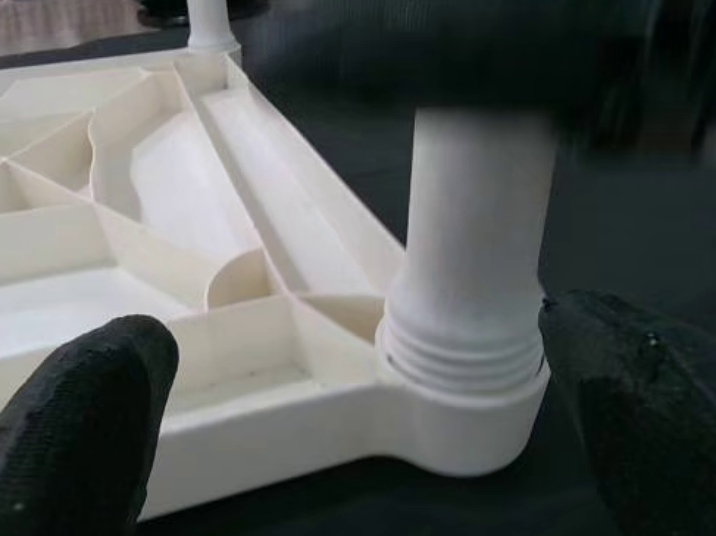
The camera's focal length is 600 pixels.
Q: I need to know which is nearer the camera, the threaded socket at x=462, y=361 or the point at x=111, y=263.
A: the threaded socket at x=462, y=361
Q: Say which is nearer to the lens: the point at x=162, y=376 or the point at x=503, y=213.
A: the point at x=162, y=376
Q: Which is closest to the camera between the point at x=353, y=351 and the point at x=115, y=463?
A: the point at x=115, y=463
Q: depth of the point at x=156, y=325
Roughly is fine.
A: 10 cm
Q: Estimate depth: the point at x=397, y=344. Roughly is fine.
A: 18 cm
